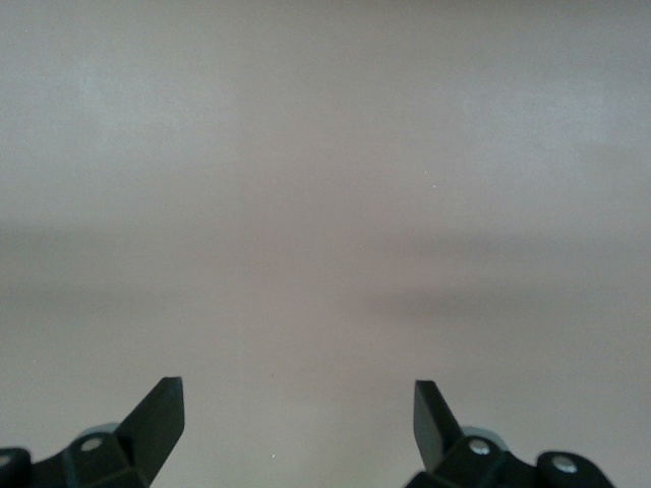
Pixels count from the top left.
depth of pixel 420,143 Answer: 521 mm
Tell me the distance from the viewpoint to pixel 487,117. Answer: 517 mm
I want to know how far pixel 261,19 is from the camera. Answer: 483 mm
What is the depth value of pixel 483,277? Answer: 562 mm
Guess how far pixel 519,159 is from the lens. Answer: 530 mm
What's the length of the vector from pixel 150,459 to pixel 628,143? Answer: 650 mm
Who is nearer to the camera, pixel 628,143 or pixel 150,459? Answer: pixel 150,459
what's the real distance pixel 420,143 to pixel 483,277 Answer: 210 mm
